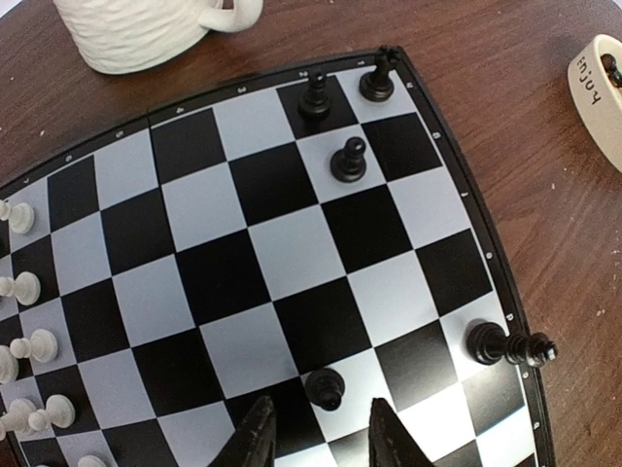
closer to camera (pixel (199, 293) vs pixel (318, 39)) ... Pixel (199, 293).
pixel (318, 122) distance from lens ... 5.7 inches.
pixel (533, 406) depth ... 5.0 inches.
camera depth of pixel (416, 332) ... 5.1 inches.
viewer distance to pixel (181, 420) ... 4.5 inches.
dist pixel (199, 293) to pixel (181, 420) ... 2.2 inches.
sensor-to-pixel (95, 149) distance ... 5.2 inches.
